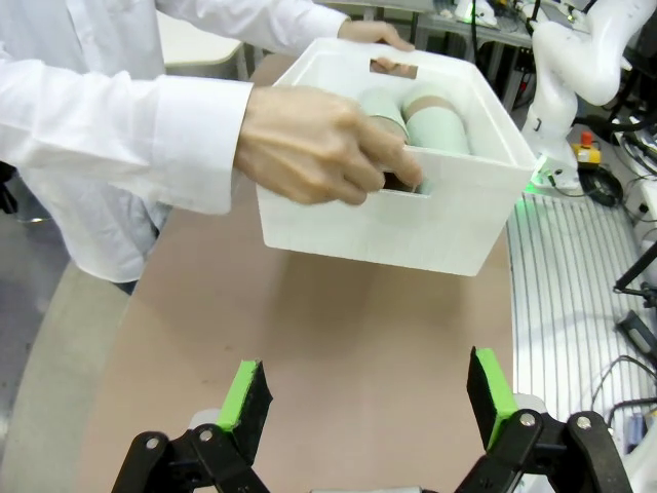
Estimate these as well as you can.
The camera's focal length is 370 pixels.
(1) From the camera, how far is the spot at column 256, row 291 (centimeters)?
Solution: 55.4 cm
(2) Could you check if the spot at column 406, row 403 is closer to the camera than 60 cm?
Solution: Yes
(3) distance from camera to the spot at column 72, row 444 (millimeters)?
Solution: 1132 mm
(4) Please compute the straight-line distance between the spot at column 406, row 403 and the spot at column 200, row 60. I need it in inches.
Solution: 42.7 in
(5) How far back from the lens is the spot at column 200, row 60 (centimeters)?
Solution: 99.8 cm
